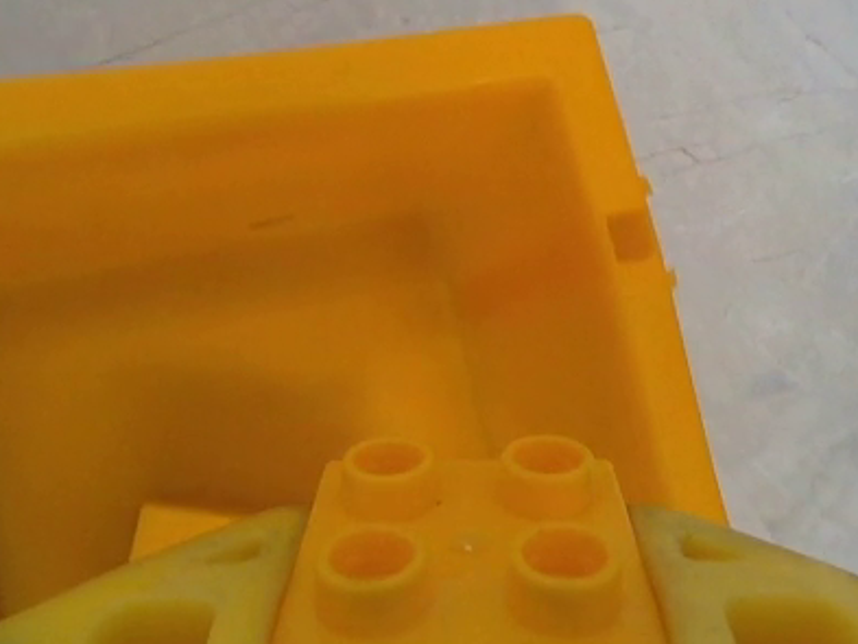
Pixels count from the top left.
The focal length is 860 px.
**How far away is the open yellow bin near (603, 145) from the hand's fingertips, in centimeters?**
My estimate: 6.2 cm.

